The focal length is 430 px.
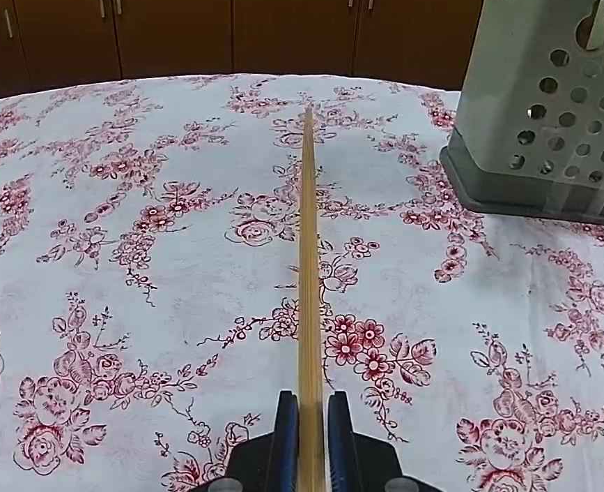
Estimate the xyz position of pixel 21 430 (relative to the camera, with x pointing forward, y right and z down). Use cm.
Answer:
(11.0, -9.3, 5.7)

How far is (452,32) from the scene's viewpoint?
3.808 ft

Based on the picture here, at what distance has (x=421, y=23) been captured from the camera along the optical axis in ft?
3.779

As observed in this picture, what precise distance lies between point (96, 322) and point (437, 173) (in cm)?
18.1

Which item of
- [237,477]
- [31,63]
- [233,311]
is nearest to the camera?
[237,477]

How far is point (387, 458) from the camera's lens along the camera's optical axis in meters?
0.082

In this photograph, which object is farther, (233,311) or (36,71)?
(36,71)

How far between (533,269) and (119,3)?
4.454 feet

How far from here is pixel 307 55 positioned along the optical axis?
1.242 meters

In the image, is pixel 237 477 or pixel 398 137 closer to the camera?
pixel 237 477

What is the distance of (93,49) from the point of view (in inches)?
46.41

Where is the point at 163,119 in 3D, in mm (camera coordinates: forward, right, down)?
(244, -84, -78)

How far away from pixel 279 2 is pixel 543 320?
123.4cm

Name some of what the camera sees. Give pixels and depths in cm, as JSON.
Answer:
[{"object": "floral tablecloth", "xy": [35, 278], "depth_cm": 15.6}, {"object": "perforated green holder", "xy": [586, 118], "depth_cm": 16.2}]

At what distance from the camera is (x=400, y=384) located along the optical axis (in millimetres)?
131

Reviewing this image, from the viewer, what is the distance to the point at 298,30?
1185mm

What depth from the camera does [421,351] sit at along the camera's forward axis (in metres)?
0.141
